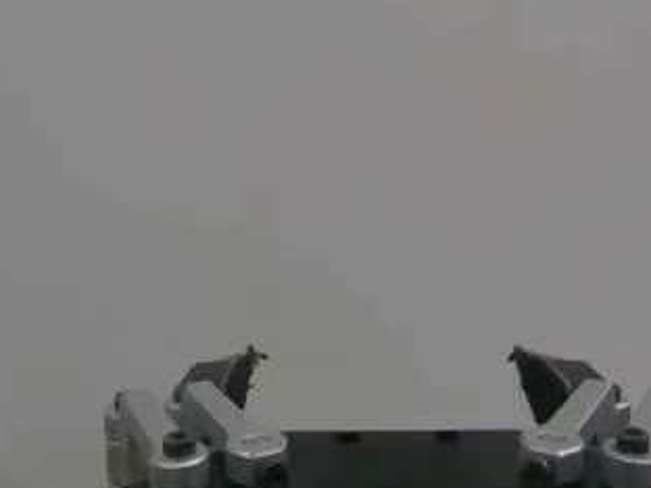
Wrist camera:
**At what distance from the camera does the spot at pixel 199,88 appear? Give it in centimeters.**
62.7 centimeters.

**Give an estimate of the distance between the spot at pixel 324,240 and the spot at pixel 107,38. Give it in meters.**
0.273 meters

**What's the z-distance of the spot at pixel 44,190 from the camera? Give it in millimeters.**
Roughly 651 millimeters.

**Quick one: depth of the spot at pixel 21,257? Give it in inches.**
Its depth is about 26.0 inches.

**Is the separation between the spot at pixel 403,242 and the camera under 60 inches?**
Yep.

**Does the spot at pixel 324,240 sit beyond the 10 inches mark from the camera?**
Yep.

